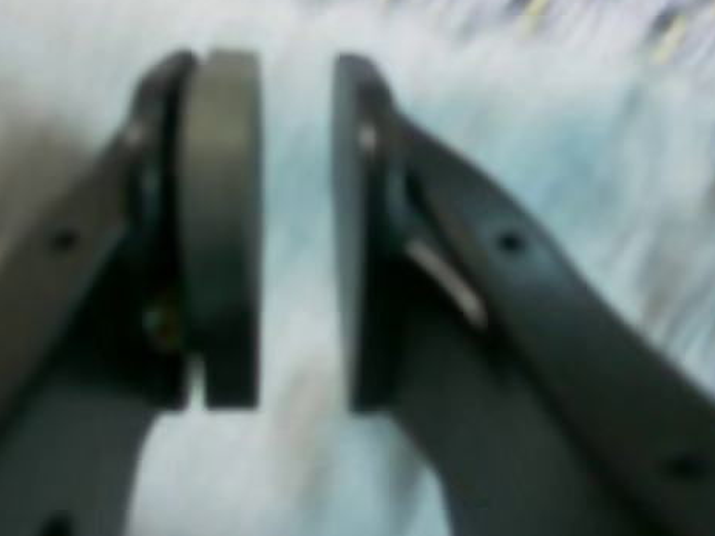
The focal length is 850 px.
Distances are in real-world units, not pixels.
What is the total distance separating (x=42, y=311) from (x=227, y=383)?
3.2 cm

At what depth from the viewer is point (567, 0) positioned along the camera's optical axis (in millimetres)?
225

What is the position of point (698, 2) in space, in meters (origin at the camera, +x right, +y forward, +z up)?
(0.095, 0.237, 0.074)

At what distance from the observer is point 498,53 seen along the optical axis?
210 mm

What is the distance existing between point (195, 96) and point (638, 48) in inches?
6.56

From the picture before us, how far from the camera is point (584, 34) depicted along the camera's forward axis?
8.79 inches

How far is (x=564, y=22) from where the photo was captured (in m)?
0.223

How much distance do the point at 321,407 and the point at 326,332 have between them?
0.015 metres

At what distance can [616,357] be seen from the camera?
72 millimetres

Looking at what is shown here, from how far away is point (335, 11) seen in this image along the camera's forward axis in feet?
0.659

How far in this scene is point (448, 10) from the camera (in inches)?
8.38

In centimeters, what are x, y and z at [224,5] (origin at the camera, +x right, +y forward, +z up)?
(-3.1, 19.1, 6.1)

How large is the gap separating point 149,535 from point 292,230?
62mm

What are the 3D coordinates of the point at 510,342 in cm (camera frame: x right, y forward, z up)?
(1.3, 7.4, -0.6)

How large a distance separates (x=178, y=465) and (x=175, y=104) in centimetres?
8.7

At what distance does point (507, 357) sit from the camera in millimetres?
75

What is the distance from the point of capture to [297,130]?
0.184 metres
